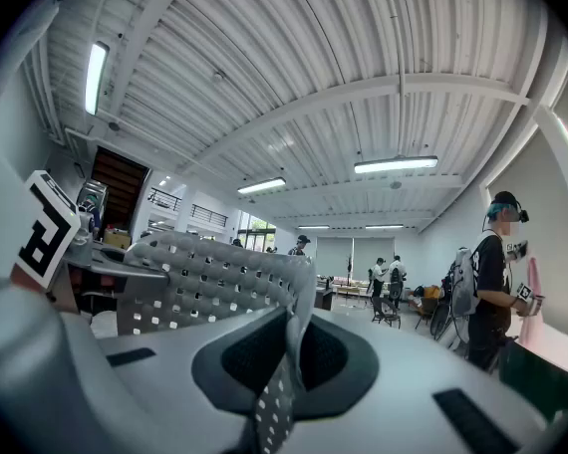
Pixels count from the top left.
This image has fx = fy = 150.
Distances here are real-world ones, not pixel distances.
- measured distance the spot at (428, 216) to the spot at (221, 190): 585.3 cm
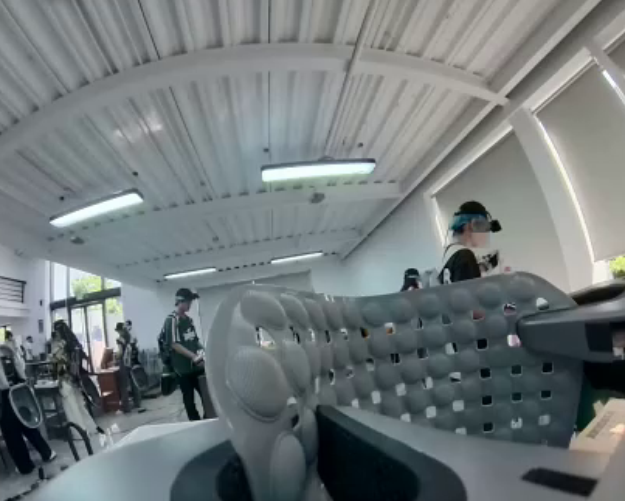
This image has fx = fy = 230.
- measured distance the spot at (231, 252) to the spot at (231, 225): 95.5 cm
